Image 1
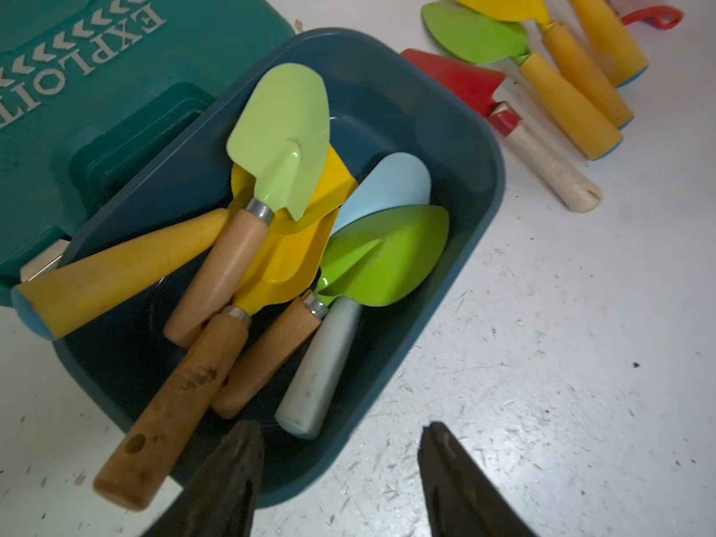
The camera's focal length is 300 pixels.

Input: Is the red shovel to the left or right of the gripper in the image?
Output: right
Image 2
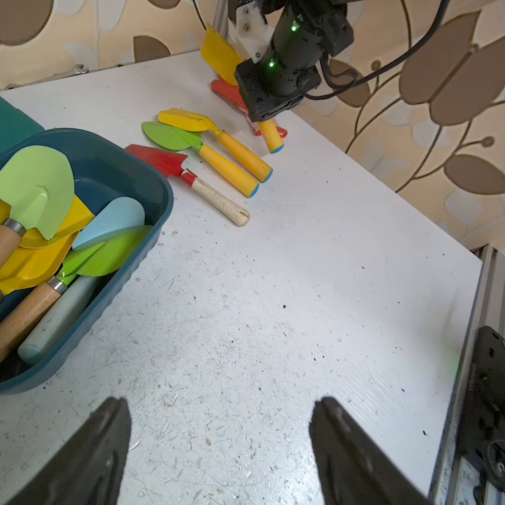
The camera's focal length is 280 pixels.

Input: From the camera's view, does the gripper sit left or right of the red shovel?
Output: right
